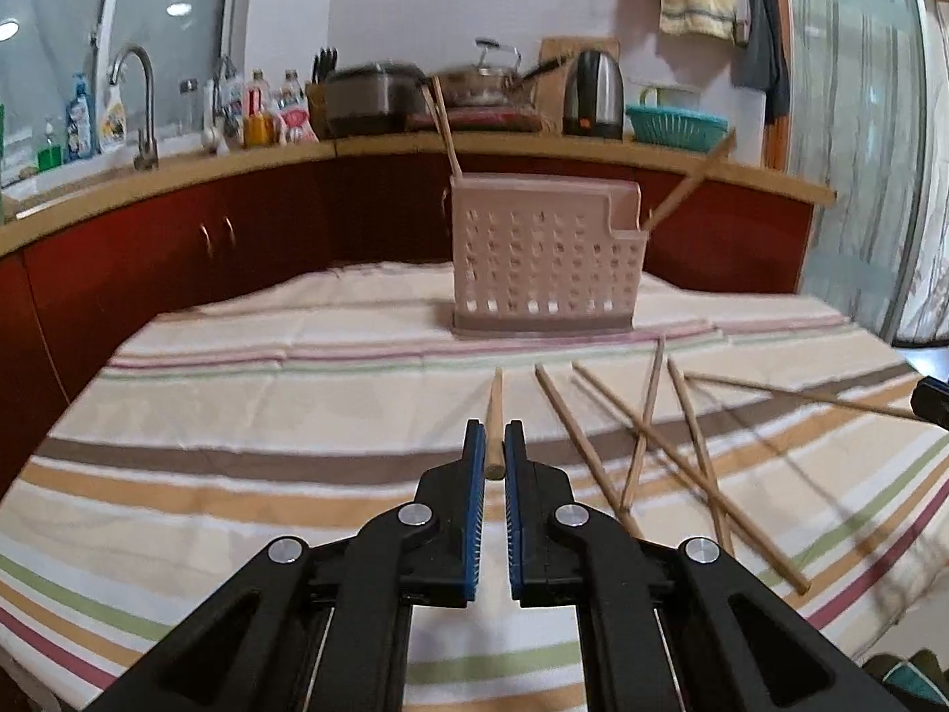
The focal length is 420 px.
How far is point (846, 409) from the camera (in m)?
0.288
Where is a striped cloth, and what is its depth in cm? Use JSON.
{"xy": [297, 406], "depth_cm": 29.4}
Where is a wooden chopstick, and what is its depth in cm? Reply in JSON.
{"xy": [751, 531], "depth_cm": 19.0}
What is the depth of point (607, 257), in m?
0.373
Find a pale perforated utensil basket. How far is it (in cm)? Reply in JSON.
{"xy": [549, 253], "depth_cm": 36.6}
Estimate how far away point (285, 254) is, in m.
0.867
